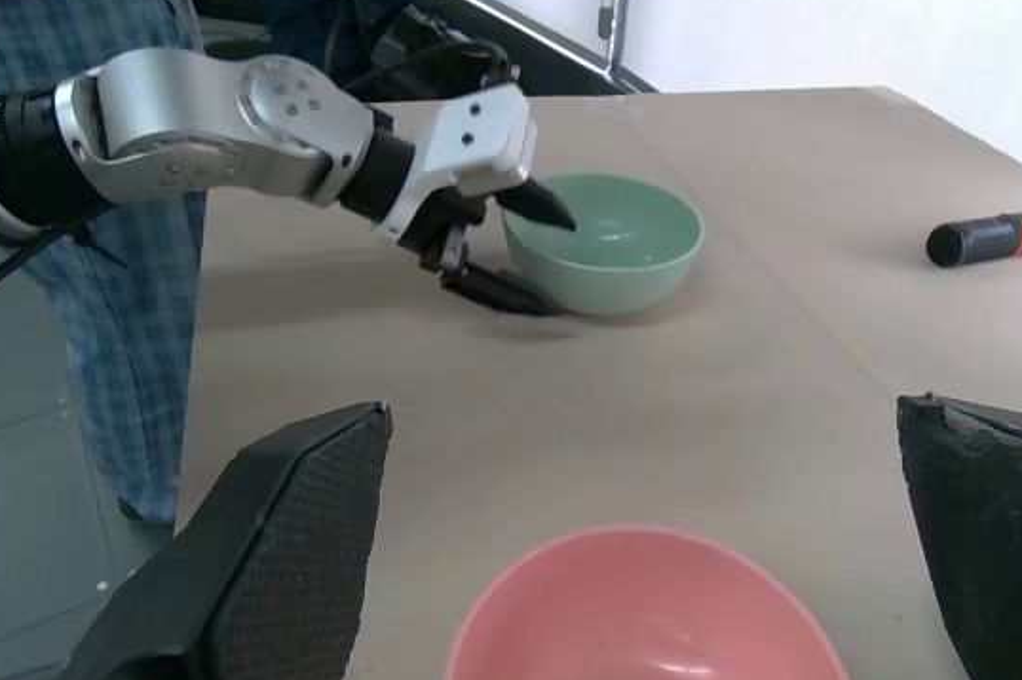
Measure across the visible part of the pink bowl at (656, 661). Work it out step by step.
Real size: about 12.9 cm
Opposite edges: (449, 661), (838, 661)
Size in pixels = 838 - 449 = 389 px
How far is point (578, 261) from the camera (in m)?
0.520
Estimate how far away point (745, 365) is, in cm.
44.8
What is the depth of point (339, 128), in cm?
37.8
